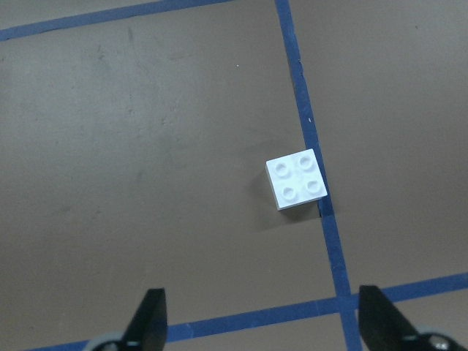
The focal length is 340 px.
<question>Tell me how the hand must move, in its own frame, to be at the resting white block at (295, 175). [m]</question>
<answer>0.026 m right, 0.051 m up and 0.063 m forward</answer>
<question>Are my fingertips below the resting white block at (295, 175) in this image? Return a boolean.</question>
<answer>true</answer>
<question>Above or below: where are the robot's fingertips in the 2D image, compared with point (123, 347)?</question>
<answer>above</answer>
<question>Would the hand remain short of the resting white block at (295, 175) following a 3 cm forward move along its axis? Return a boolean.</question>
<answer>true</answer>
